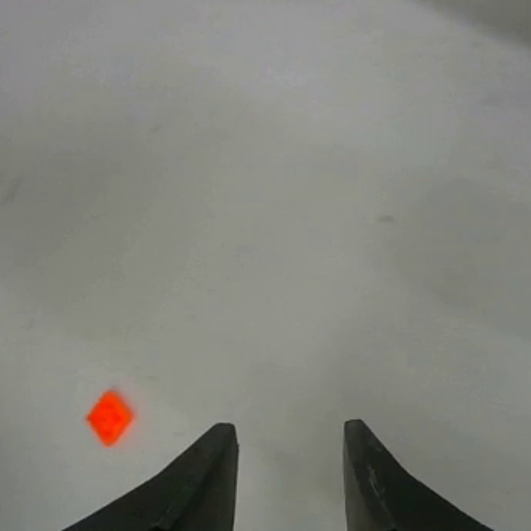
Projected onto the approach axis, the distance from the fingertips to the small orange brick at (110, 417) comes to 5.6 cm.
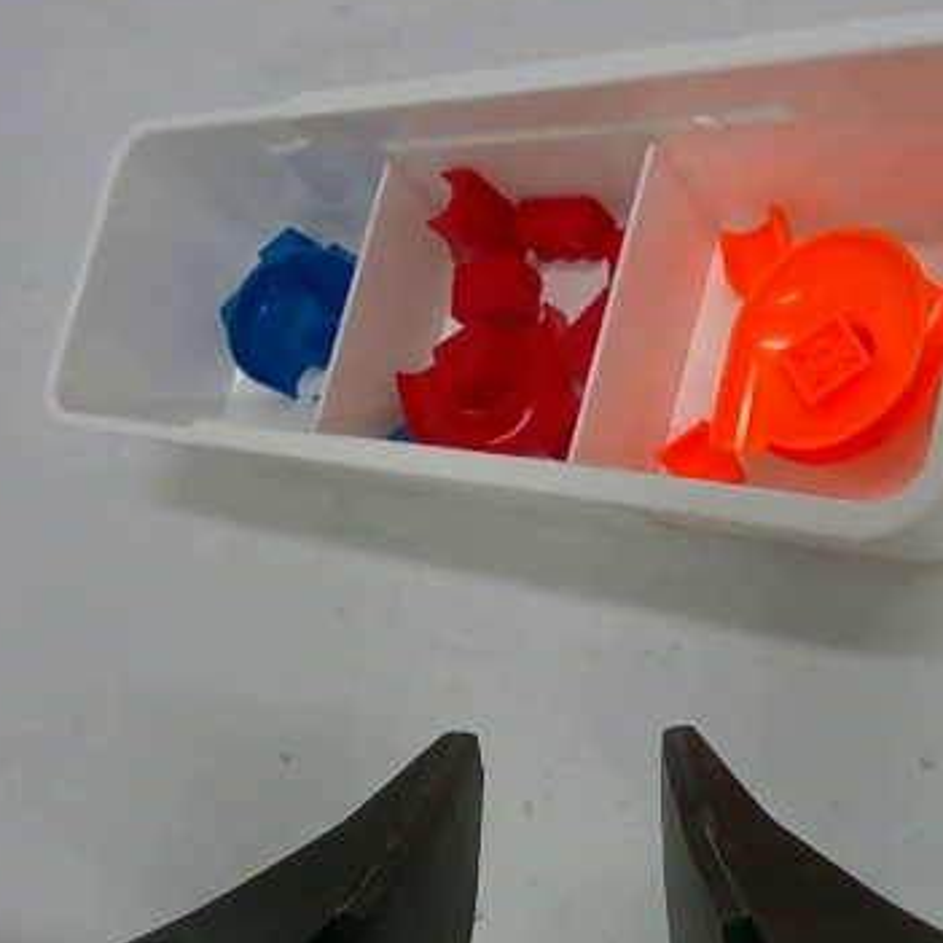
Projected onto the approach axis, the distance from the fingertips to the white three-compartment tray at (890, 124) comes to 13.1 cm.
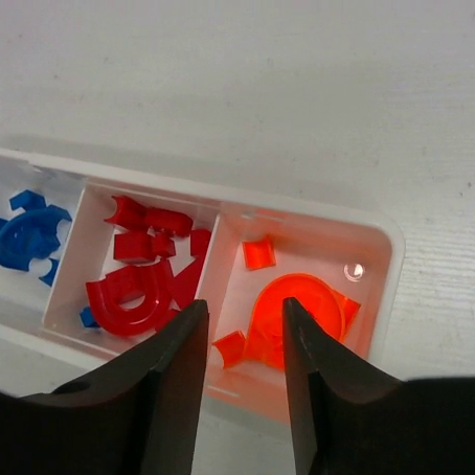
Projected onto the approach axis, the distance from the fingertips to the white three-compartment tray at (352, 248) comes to 5.2 cm.
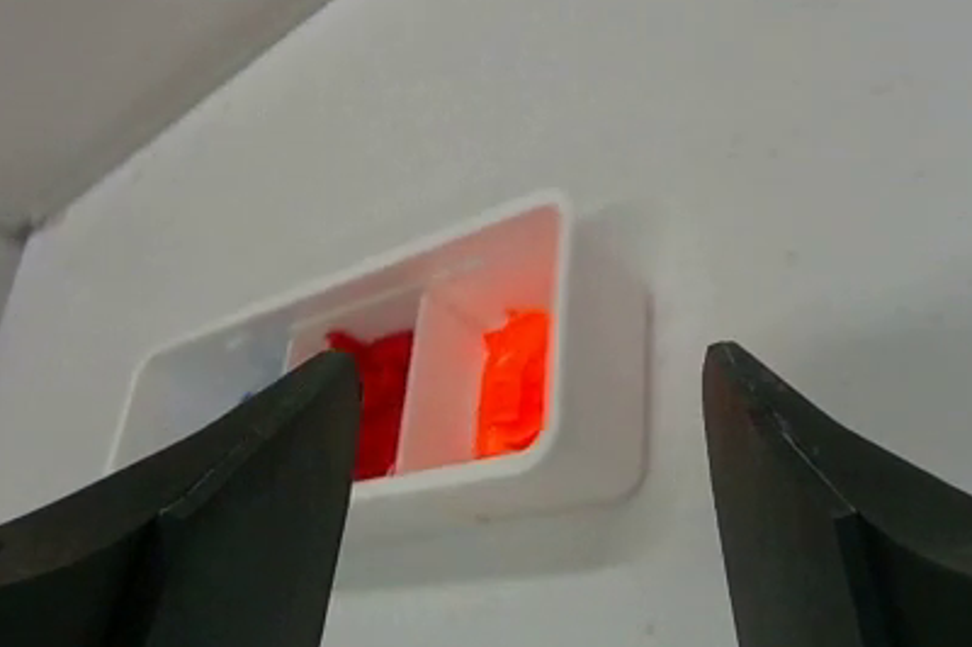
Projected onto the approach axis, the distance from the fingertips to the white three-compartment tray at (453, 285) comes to 14.7 cm.
